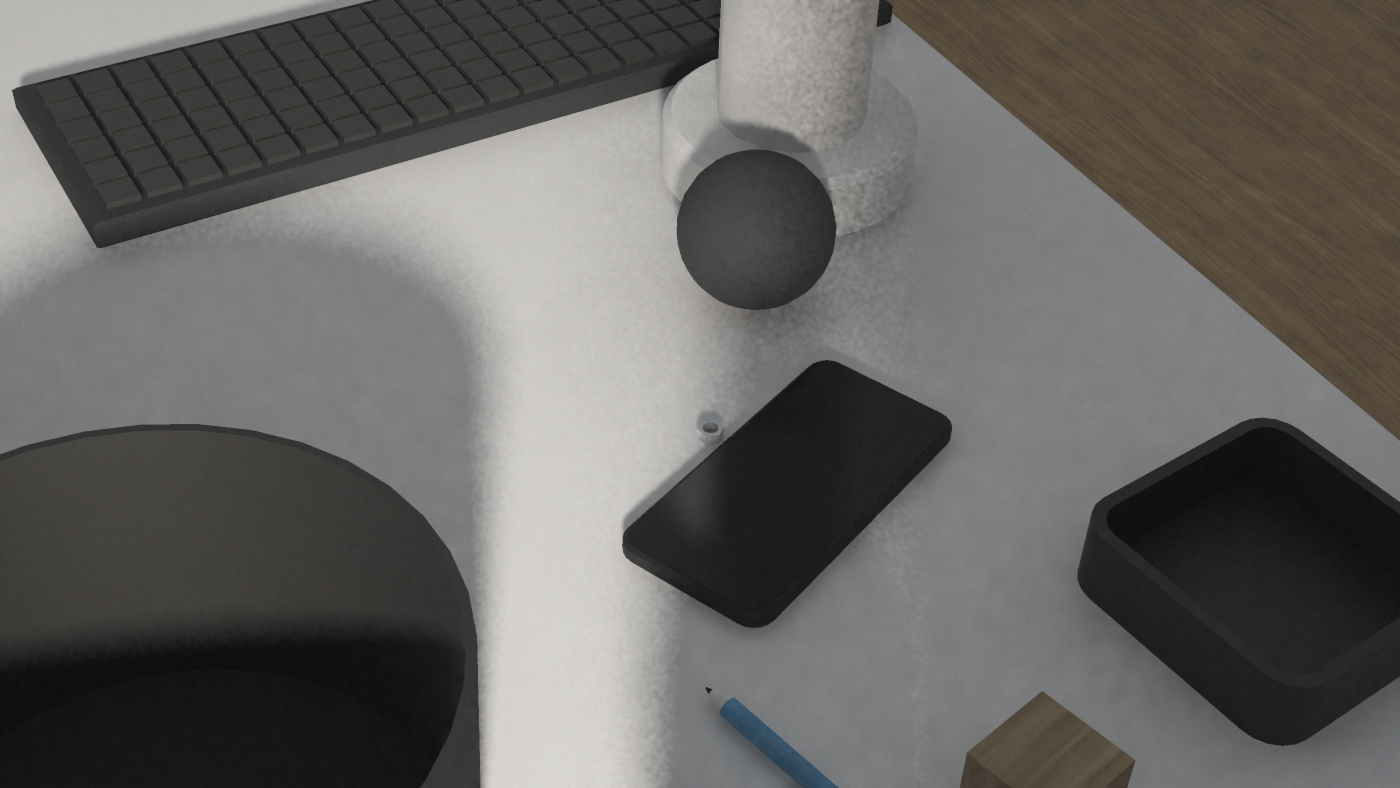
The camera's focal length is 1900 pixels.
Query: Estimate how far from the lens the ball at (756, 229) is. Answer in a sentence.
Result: The camera is 31.0 in from the ball at (756, 229).
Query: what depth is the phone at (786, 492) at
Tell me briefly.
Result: Looks like 29.1 in.
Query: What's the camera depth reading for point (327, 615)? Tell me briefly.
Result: Looks like 25.1 in.
